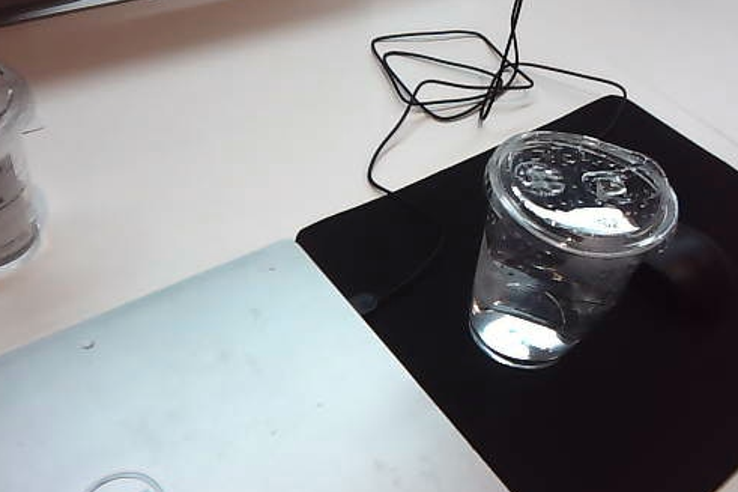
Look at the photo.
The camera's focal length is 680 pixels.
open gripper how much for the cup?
0.08m
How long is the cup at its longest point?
0.13m
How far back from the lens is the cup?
0.32m
